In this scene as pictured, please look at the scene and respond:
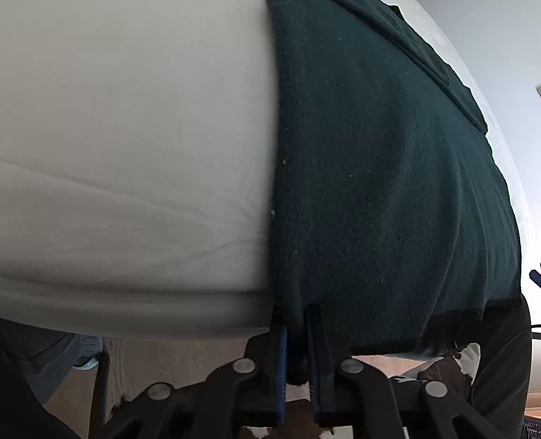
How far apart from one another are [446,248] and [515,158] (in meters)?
1.614

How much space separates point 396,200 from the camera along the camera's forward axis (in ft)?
0.447

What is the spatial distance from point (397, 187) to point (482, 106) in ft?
2.608

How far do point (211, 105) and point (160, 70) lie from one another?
0.031 meters

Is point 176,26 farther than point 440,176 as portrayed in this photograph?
No

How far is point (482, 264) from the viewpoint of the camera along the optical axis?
0.186 m

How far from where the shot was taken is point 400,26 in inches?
10.59

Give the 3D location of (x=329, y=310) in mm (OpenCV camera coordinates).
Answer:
(26, 39, 114)

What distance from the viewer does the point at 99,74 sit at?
8.9 centimetres

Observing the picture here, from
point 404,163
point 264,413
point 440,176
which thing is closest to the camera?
point 264,413

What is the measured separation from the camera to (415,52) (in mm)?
257

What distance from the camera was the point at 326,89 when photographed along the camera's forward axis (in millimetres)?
138

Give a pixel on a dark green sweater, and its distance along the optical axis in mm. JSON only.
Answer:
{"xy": [383, 162], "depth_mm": 139}

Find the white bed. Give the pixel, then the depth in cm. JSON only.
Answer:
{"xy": [90, 130], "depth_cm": 8.3}

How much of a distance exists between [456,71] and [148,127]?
85.2 cm

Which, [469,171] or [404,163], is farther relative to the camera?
[469,171]

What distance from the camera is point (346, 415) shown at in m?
0.058

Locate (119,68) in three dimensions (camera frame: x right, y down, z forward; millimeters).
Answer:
(-67, -67, 95)

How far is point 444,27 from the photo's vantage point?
4.792 feet
